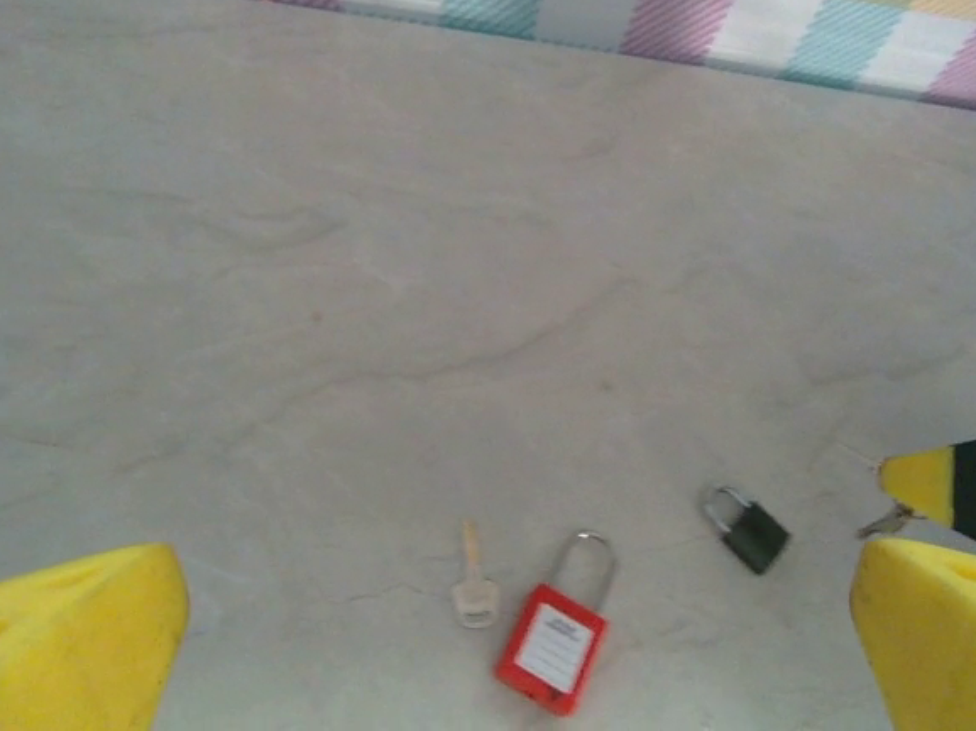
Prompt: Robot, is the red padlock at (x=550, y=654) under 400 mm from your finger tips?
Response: Yes

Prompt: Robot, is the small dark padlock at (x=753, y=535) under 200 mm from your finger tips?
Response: No

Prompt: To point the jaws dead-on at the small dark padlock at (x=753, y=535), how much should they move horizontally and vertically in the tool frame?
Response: 134 mm right, then 194 mm down

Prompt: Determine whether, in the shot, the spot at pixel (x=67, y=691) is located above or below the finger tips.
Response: Below

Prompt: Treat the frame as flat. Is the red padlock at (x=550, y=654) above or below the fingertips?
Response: Below

